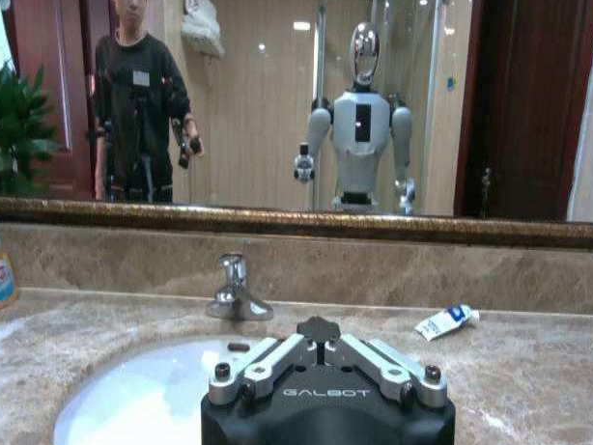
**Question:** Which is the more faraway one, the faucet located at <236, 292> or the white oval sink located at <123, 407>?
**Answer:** Comparing the white oval sink located at <123, 407> and the faucet located at <236, 292>, the more distant object is the faucet.

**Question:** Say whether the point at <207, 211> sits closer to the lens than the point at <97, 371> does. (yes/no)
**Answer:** no

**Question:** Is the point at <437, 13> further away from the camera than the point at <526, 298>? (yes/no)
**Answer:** yes

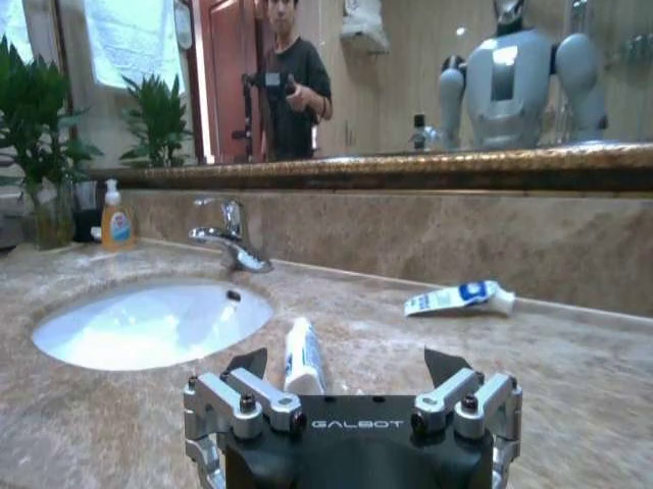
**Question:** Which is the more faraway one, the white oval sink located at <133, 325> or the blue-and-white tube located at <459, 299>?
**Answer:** Comparing the blue-and-white tube located at <459, 299> and the white oval sink located at <133, 325>, the more distant object is the white oval sink.

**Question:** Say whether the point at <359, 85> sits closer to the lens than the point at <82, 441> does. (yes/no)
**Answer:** no

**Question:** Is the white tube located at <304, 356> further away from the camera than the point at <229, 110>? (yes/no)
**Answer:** no

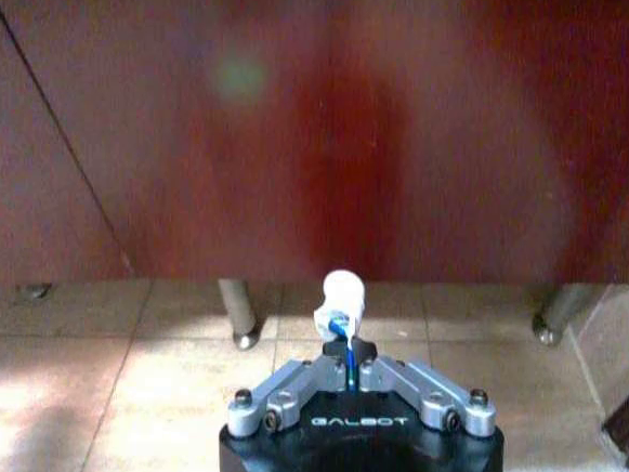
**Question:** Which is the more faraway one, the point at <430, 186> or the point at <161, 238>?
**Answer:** Comparing the point at <161, 238> and the point at <430, 186>, the more distant object is the point at <161, 238>.

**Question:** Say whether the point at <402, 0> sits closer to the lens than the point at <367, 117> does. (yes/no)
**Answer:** yes

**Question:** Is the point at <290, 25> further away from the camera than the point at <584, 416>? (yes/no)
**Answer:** no

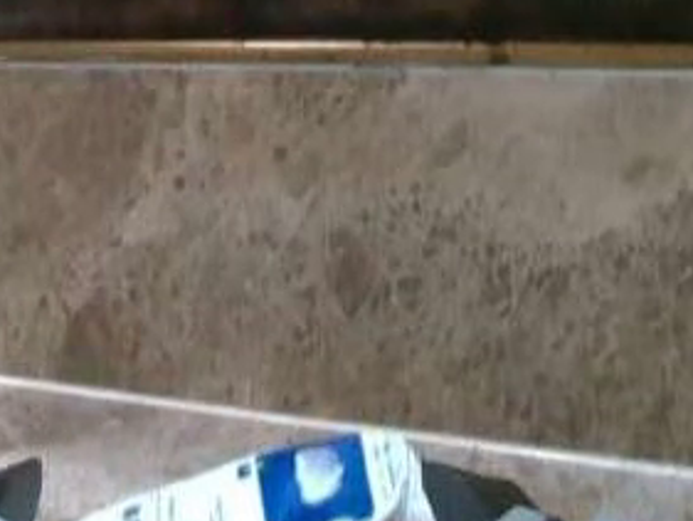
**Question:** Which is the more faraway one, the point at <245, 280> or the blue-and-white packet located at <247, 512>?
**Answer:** Comparing the blue-and-white packet located at <247, 512> and the point at <245, 280>, the more distant object is the point at <245, 280>.

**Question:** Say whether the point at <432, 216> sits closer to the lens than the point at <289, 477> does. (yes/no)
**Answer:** no

